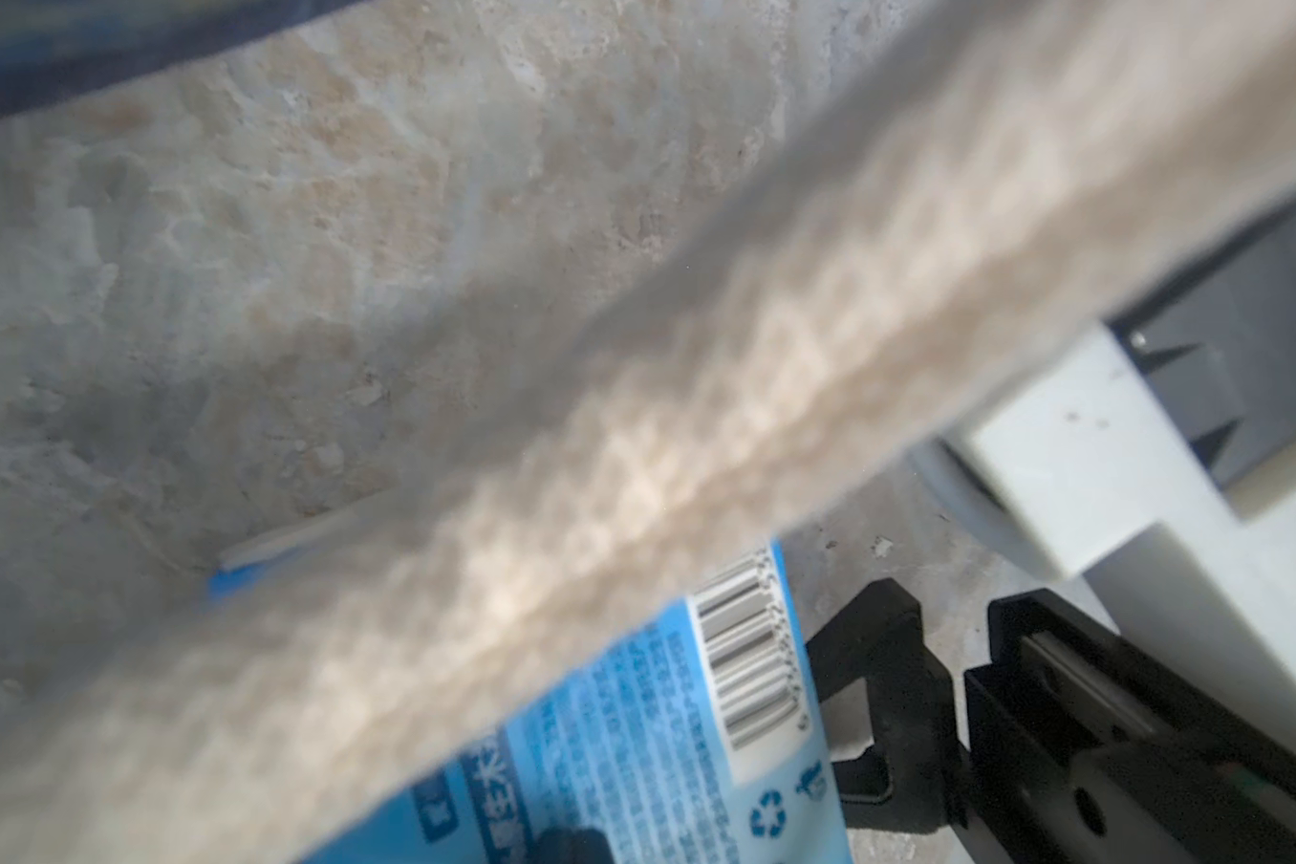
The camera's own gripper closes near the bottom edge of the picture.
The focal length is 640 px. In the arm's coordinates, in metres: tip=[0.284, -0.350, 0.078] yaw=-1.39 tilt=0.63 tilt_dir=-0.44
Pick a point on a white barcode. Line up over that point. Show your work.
White barcode: at (749, 664)
Where the gripper would land: (470, 725)
Gap right in the picture ~ 0.030 m
Gap up in the picture ~ 0.024 m
Picture right, in the arm's axes = (cos(yaw), sin(yaw)) = (cos(-1.39), sin(-1.39)) = (0.180, -0.984)
Picture up, in the arm's axes = (-sin(yaw), cos(yaw)) = (0.984, 0.180)
Move = gap right * picture right + gap up * picture up = 0.030 * (0.180, -0.984) + 0.024 * (0.984, 0.180) = (0.029, -0.025) m
New position = tip + move = (0.284, -0.350) + (0.029, -0.025) = (0.313, -0.375) m
Distance to move = sqrt(0.029**2 + (-0.025)**2) = 0.038 m
Already lined up (within 0.02 m)? 0.038 >= 0.02, so no
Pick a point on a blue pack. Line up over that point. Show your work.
Blue pack: at (673, 752)
Where the gripper would land: (470, 725)
Gap right in the picture ~ 0.015 m
Gap up in the picture ~ 0.012 m (measured parallel to the ground, though from here the point appears below the landing spot)
Picture right, in the arm's axes = (cos(yaw), sin(yaw)) = (cos(-1.39), sin(-1.39)) = (0.180, -0.984)
Picture up, in the arm's axes = (-sin(yaw), cos(yaw)) = (0.984, 0.180)
Move = gap right * picture right + gap up * picture up = 0.015 * (0.180, -0.984) + 0.012 * (0.984, 0.180) = (0.015, -0.013) m
New position = tip + move = (0.284, -0.350) + (0.015, -0.013) = (0.299, -0.363) m
Distance to move = sqrt(0.015**2 + (-0.013)**2) = 0.01985 m
Already lined up (within 0.02 m)? 0.01985 < 0.02, so yes
